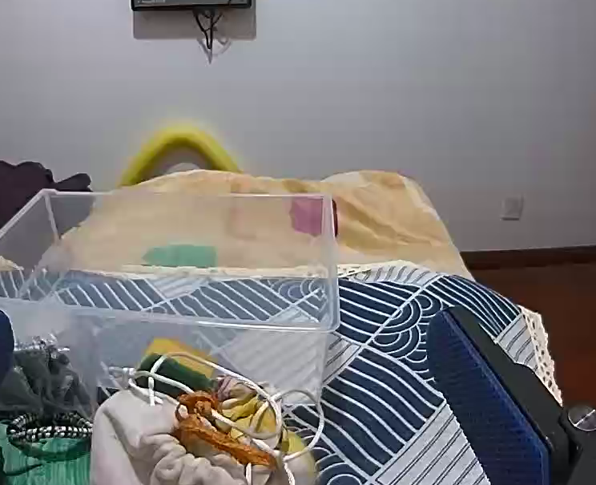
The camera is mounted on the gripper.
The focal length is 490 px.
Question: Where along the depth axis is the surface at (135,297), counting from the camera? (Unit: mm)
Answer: The surface at (135,297) sits about 392 mm away.

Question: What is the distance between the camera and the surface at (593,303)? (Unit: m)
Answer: It's 1.721 m away.

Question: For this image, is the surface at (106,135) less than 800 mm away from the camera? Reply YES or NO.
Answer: NO

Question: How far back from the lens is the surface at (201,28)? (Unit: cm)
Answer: Estimated at 149.2 cm.

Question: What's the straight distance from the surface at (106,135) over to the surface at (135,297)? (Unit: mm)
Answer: Estimated: 1403 mm.

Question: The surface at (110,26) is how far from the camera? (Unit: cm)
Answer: It's about 146.0 cm away.

